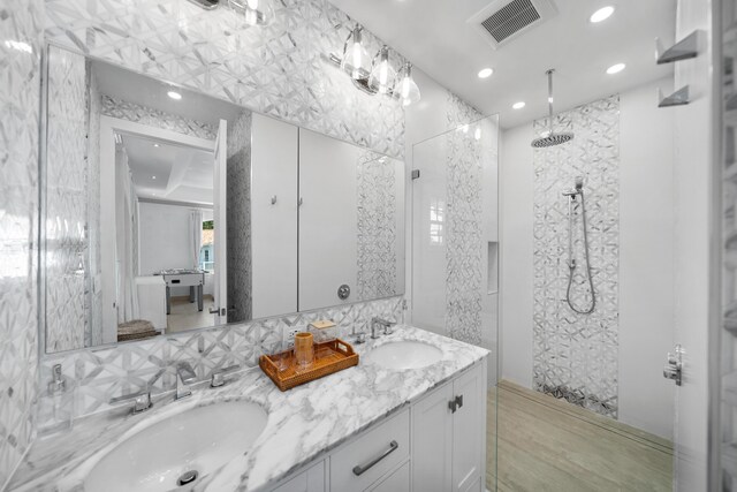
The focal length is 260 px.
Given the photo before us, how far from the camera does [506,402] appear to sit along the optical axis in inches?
93.7

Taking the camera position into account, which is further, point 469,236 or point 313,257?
point 469,236

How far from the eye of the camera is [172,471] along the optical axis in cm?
75

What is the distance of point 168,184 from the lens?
1021mm

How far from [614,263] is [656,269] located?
0.24 metres

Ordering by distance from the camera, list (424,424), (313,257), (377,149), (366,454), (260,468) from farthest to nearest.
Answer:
(377,149) → (313,257) → (424,424) → (366,454) → (260,468)

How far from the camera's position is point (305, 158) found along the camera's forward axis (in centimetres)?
136

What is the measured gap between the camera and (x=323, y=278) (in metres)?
1.44

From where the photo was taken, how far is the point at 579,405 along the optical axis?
7.54 ft

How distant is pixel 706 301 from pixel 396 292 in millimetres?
1471

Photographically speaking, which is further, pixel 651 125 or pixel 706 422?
pixel 651 125

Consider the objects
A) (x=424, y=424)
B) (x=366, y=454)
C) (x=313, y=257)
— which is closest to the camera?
(x=366, y=454)

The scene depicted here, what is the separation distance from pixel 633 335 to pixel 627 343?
85 millimetres

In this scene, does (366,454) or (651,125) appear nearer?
(366,454)

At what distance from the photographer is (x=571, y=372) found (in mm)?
2342

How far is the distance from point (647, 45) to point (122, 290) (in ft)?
10.1

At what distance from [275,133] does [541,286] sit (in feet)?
8.81

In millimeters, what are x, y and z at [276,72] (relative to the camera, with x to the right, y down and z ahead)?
(-436, -827, 1242)

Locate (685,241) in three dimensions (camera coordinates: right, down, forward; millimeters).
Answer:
(781, -11, 643)

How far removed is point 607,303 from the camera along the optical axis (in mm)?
2197

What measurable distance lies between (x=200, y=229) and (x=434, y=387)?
1.15 metres

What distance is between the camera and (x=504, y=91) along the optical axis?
7.22ft

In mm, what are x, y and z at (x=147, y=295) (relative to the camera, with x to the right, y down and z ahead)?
(-810, 182, 958)
